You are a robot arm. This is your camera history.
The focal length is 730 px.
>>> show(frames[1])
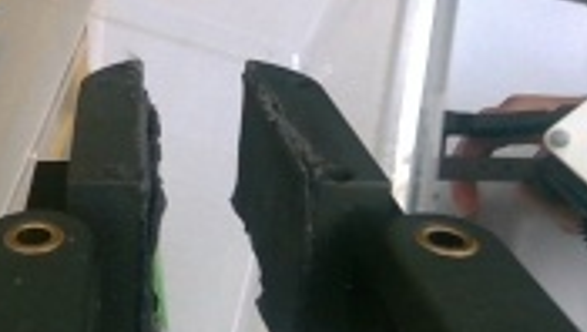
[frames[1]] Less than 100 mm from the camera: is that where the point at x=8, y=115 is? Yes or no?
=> no
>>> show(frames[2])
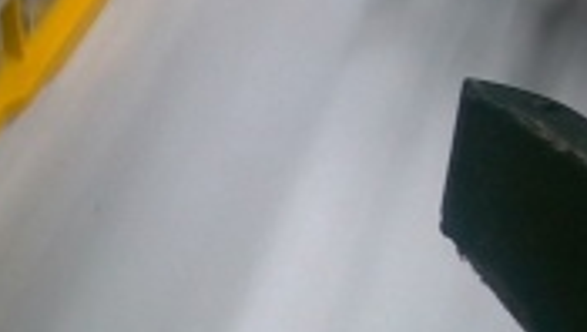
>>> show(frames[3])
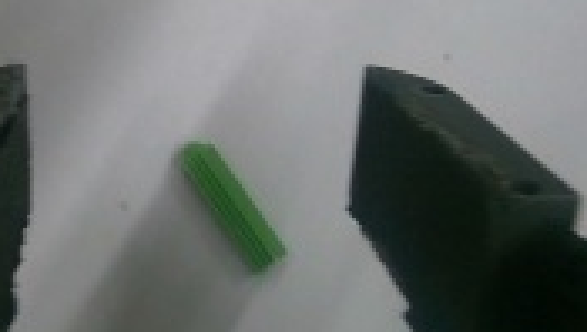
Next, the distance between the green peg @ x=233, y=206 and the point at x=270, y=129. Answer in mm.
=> 19 mm
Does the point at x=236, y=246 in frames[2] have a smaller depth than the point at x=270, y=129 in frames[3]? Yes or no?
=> no
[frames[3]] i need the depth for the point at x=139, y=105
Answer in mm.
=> 140 mm
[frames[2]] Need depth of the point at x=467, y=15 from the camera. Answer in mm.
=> 401 mm
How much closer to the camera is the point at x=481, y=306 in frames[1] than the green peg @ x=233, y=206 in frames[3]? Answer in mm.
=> 69 mm
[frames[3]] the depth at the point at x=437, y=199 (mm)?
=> 87 mm
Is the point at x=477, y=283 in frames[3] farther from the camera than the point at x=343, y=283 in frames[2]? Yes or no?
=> no
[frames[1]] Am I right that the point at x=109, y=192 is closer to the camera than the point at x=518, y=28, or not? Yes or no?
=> yes
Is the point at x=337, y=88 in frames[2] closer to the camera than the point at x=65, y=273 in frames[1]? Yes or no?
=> no
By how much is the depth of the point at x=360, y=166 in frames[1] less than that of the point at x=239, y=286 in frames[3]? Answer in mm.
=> 52 mm
